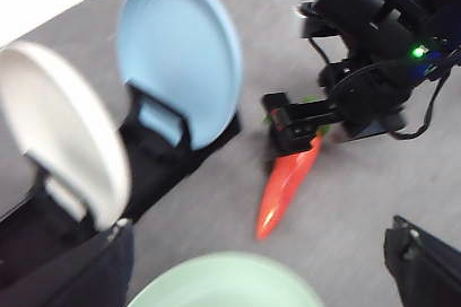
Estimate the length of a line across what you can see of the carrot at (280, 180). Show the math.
Actual span ≈ 3.2 cm
Edge pixels: (271, 175), (296, 190)
Apparent span = √((296 - 271)² + (190 - 175)²) = 29 px
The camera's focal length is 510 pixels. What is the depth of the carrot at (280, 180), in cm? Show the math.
Distance = focal length · actual span / apparent span = 510 · 3.2 / 29 = 56.3 cm
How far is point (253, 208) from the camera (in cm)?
56.5
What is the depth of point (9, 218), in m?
0.570
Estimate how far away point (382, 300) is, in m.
0.479
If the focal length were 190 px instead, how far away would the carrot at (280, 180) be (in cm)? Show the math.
Distance = focal length · actual span / apparent span = 190 · 3.2 / 29 = 21.0 cm
